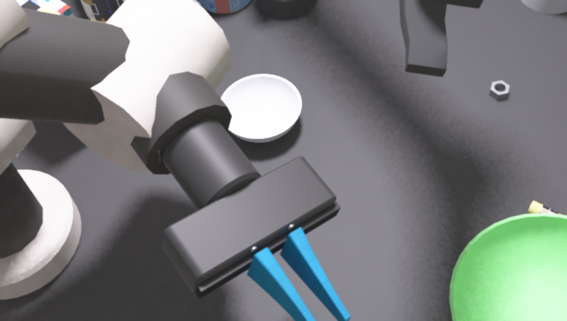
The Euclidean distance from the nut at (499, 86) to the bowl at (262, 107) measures 27.0 centimeters.
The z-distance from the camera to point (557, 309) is 62.6 centimeters.
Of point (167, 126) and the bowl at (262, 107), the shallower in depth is point (167, 126).
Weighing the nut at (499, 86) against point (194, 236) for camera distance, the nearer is point (194, 236).
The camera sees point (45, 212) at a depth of 69.2 centimeters.
